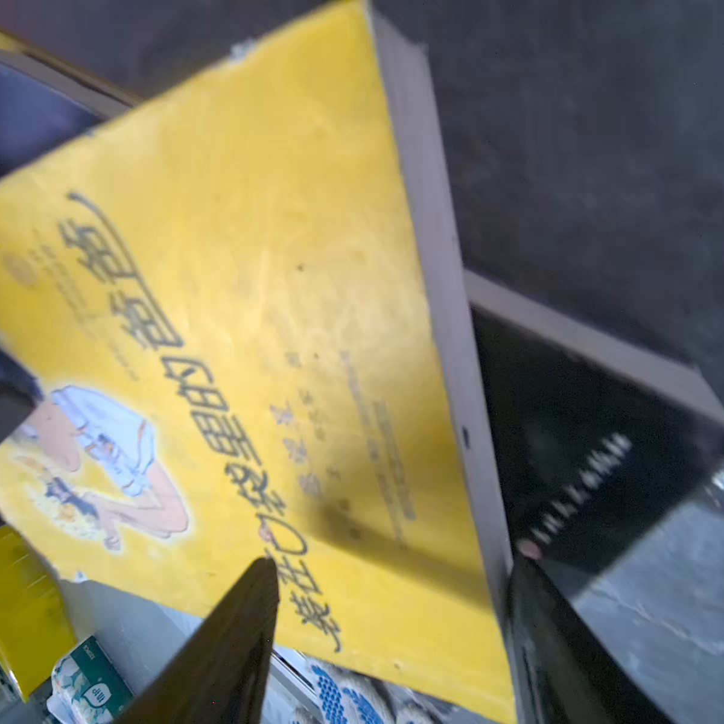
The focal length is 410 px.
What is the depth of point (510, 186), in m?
0.103
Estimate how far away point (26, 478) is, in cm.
16.0
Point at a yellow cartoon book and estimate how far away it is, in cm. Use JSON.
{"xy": [205, 280], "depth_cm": 7.9}
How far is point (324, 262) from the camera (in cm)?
6.7
